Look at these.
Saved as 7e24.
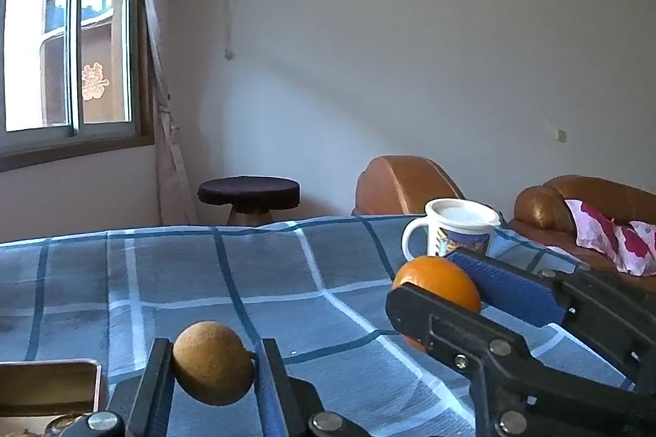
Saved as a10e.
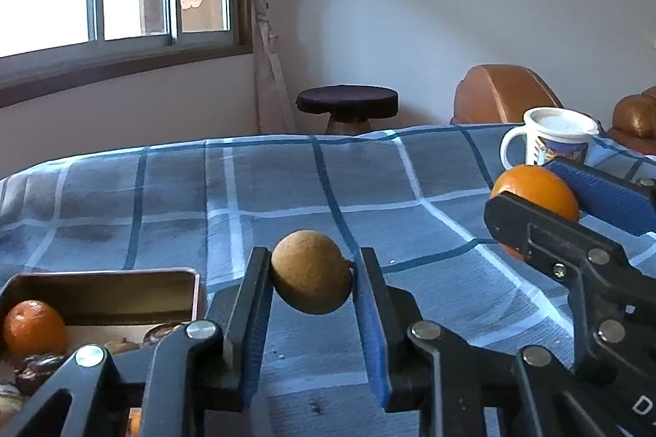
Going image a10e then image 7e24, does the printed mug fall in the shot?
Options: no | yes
yes

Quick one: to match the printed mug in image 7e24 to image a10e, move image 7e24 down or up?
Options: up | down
up

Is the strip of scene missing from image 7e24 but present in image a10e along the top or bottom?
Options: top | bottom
bottom

